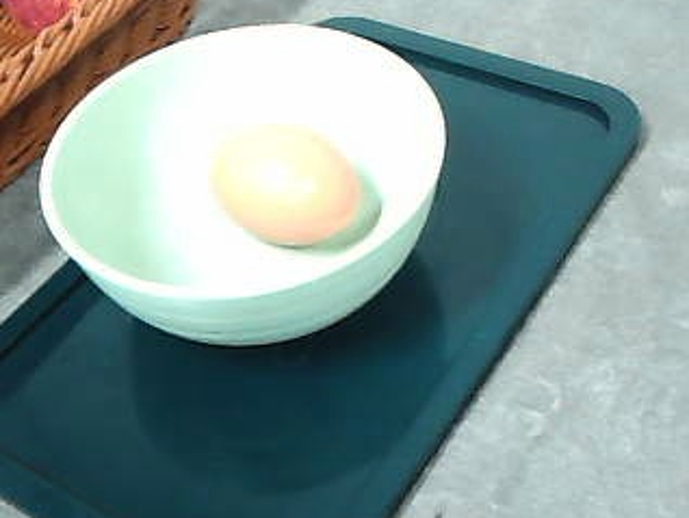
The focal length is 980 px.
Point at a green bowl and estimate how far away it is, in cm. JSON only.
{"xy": [161, 237], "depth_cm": 36.1}
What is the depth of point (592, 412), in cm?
31.8
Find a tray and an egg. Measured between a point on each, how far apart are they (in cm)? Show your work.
Tray: pixel (269, 438), depth ≈ 32.1 cm
Egg: pixel (289, 187), depth ≈ 34.3 cm
Gap across the image ≈ 8.6 cm
Depth gap = 34.3 - 32.1 = 2.2 cm
Straight-line distance = sqrt(gap across the image^2 + depth gap^2) = sqrt(8.6^2 + 2.2^2) = 8.9 cm
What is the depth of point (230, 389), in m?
0.336
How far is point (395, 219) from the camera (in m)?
0.300
